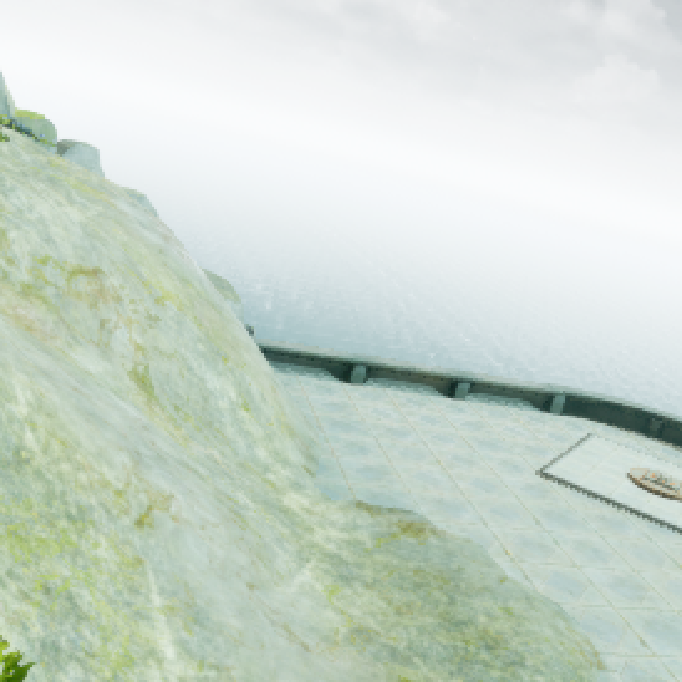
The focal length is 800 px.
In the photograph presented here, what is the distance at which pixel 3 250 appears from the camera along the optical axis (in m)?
14.4

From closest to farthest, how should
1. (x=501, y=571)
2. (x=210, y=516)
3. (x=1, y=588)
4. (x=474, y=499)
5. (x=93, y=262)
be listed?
1. (x=1, y=588)
2. (x=210, y=516)
3. (x=501, y=571)
4. (x=93, y=262)
5. (x=474, y=499)

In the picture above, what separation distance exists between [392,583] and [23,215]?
955cm

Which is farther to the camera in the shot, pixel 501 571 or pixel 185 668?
pixel 501 571

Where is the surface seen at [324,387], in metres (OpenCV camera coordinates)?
(-0.43, 1.48, 24.98)

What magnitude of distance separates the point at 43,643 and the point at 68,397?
13.8 feet

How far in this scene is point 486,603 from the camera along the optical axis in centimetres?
1332

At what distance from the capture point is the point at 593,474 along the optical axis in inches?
876

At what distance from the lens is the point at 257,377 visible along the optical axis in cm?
1916

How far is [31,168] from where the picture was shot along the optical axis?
1904 centimetres

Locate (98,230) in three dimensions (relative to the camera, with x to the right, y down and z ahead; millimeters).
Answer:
(-5200, -2371, 17709)

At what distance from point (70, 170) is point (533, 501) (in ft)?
47.5

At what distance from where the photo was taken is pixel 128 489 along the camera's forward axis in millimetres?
10716

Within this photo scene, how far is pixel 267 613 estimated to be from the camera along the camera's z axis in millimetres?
11041

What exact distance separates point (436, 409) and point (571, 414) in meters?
5.96

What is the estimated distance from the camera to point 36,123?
26426mm

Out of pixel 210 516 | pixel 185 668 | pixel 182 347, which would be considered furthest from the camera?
pixel 182 347

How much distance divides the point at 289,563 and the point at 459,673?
306 centimetres

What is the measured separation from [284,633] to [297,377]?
1482 cm

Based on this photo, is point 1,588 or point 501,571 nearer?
point 1,588

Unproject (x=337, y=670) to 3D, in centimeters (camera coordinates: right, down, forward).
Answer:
(-2, 444, 1060)

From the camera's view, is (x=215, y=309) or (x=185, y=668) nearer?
(x=185, y=668)

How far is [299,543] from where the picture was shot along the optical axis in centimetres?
1353
